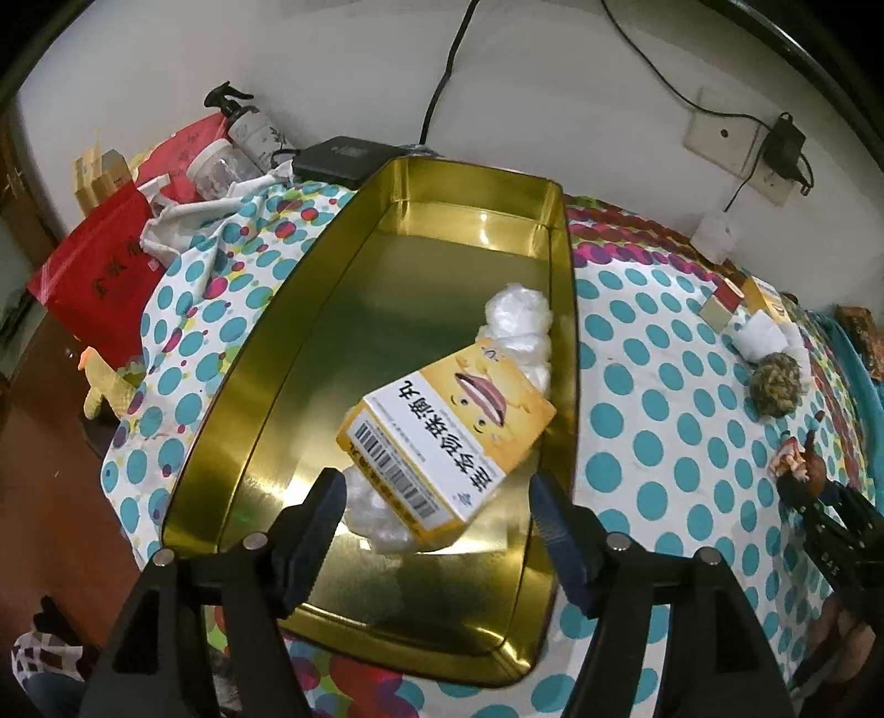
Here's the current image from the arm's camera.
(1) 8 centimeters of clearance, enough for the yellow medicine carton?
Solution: yep
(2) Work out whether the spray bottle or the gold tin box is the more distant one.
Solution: the spray bottle
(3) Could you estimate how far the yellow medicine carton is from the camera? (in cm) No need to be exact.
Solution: roughly 11 centimeters
